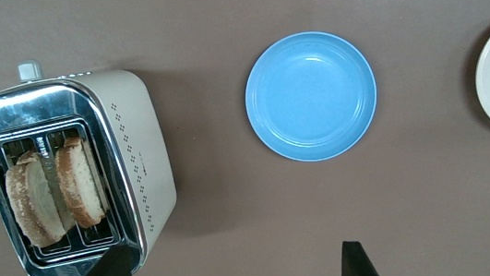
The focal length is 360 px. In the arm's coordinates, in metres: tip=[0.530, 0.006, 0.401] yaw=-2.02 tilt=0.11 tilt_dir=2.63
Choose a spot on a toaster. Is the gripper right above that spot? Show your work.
Toaster: at (141, 139)
Spot straight below the gripper: (256, 104)
Gap right in the picture ≈ -0.150 m
Gap up in the picture ≈ -0.028 m
Picture right, in the arm's axes = (cos(yaw), sin(yaw)) = (cos(-2.02), sin(-2.02)) = (-0.434, -0.901)
Picture up, in the arm's axes = (-sin(yaw), cos(yaw)) = (0.901, -0.434)
Move = gap right × picture right + gap up × picture up = -0.150 × (-0.434, -0.901) + (-0.028) × (0.901, -0.434) = (0.040, 0.147) m
Target = tip + move = (0.530, 0.006) + (0.040, 0.147) = (0.570, 0.153) m
Distance to move = √(0.040² + 0.147²) = 0.152 m
Lined up (within 0.02 m)? 0.152 ≥ 0.02, so no
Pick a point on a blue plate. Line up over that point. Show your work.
Blue plate: at (310, 95)
Spot straight below the gripper: (256, 104)
Gap right in the picture ≈ 0.084 m
Gap up in the picture ≈ 0.012 m
Picture right, in the arm's axes = (cos(yaw), sin(yaw)) = (cos(-2.02), sin(-2.02)) = (-0.434, -0.901)
Picture up, in the arm's axes = (-sin(yaw), cos(yaw)) = (0.901, -0.434)
Move = gap right × picture right + gap up × picture up = 0.084 × (-0.434, -0.901) + 0.012 × (0.901, -0.434) = (-0.026, -0.081) m
Target = tip + move = (0.530, 0.006) + (-0.026, -0.081) = (0.504, -0.075) m
Distance to move = √((-0.026)² + (-0.081)²) = 0.085 m
Lined up before moving (within 0.02 m)? 0.085 ≥ 0.02, so no
